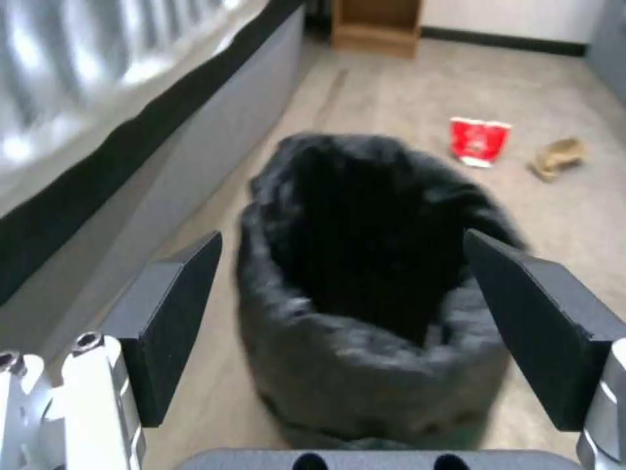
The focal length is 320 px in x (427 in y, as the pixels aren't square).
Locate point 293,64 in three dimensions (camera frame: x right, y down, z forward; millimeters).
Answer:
(-76, -467, 1146)

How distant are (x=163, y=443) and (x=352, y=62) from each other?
1.332 meters

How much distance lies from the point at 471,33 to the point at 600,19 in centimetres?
53.7

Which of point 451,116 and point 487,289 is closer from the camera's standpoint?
point 487,289

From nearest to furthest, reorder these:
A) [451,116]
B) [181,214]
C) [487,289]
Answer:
[487,289], [181,214], [451,116]

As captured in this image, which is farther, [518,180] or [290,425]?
[518,180]

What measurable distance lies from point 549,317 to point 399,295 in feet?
1.234

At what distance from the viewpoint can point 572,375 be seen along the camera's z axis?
0.082 m

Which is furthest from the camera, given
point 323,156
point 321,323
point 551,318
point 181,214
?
point 181,214

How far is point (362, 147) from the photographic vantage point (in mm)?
398

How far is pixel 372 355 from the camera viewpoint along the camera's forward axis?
21.9 cm

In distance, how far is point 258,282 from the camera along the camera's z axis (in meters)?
0.256

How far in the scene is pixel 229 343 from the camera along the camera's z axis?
0.543 metres

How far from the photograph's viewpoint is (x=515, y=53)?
160.1 cm

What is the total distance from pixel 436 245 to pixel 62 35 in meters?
0.426

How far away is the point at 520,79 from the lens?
54.29 inches

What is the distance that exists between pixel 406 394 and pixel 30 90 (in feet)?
1.205

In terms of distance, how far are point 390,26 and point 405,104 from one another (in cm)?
54.8

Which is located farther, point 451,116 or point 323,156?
point 451,116

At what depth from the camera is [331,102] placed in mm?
1167

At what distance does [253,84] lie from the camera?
2.813ft

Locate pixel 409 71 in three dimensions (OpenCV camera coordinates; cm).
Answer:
(41.8, -54.8, 139.9)

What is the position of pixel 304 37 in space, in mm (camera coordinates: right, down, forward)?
(-52, -770, 1637)
